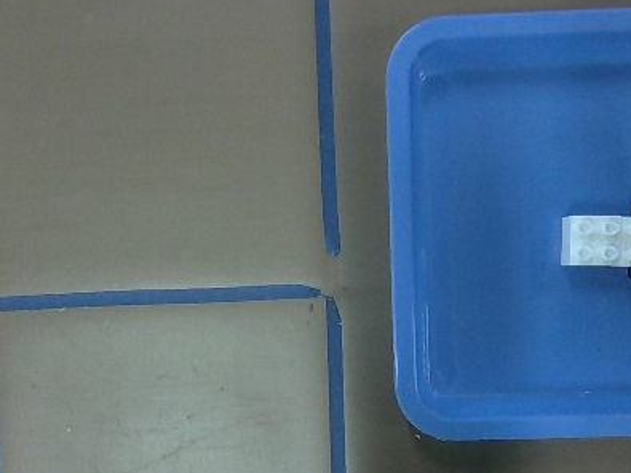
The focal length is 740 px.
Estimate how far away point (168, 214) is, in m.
0.504
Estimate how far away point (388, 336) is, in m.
0.501
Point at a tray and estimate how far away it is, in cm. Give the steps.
Pixel: (532, 117)
Endpoints: (594, 11), (608, 435)
Size in pixels = √((608 - 594)² + (435 - 11)²) = 424 px
Actual size ≈ 26.1 cm
Depth = focal length · actual size / size in pixels = 740 · 26.1 / 424 = 45.6 cm
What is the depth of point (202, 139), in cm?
50.1
